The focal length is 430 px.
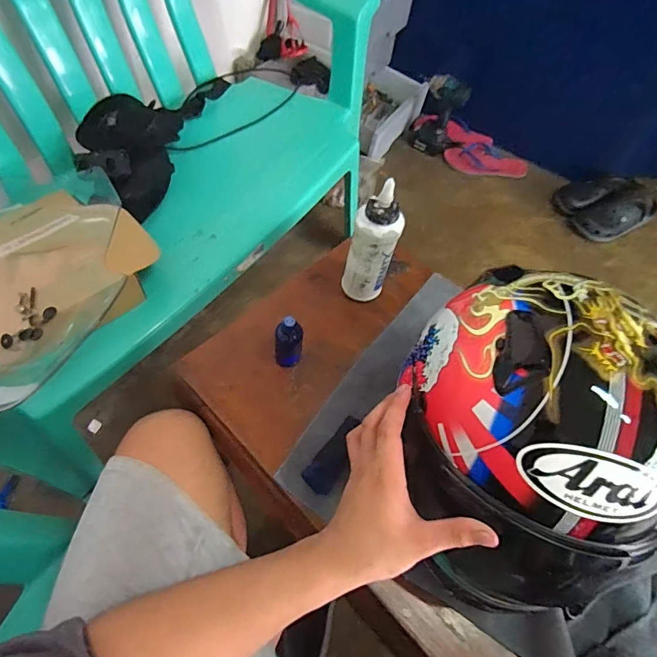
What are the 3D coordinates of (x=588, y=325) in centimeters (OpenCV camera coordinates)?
(19.8, -0.1, 35.5)

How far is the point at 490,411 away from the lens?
349mm

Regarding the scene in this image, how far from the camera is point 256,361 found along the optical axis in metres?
0.597

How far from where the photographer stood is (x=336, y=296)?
2.181ft

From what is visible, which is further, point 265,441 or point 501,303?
point 265,441

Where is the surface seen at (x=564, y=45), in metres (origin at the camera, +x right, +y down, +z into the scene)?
(0.752, -0.914, 1.515)

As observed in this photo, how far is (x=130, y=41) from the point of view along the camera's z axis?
91.7 cm

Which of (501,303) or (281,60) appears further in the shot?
(281,60)

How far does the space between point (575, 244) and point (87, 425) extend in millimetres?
1463

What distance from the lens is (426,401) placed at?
0.403 m

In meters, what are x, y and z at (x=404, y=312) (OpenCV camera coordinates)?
(0.108, -0.023, 0.653)

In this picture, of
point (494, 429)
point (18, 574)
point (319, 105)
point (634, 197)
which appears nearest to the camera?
point (494, 429)

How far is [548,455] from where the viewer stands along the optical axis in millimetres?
327

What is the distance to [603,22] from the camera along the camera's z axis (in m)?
1.435

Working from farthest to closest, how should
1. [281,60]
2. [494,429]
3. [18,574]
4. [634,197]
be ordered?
1. [634,197]
2. [281,60]
3. [18,574]
4. [494,429]

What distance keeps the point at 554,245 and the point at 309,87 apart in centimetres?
88.1

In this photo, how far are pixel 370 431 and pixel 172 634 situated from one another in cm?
22.5

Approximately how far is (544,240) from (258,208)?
38.62 inches

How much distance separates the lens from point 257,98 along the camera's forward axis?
104.0 cm

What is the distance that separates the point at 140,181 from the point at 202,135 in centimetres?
22.0

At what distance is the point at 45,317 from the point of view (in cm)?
59.4

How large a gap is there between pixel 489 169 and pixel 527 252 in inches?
13.57

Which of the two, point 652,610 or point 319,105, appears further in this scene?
point 319,105
